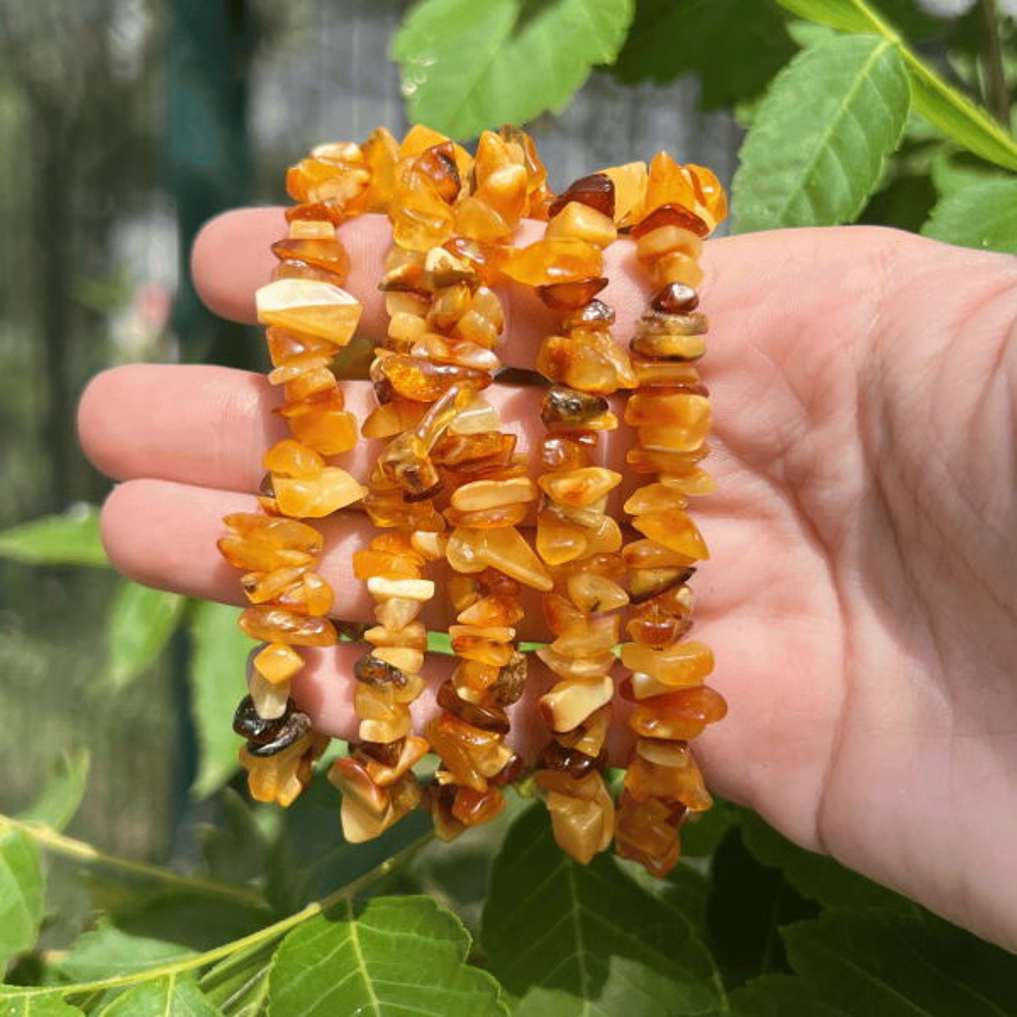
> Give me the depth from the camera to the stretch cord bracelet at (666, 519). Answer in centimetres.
17.7 cm.
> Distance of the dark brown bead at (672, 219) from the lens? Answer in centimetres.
17.7 cm.
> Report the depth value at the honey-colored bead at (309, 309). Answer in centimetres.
18.0 cm.
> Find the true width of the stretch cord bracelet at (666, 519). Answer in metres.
0.010 m.
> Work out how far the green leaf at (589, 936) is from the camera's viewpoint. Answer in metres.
0.185 m.
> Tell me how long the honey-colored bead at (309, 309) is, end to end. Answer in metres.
0.014 m.
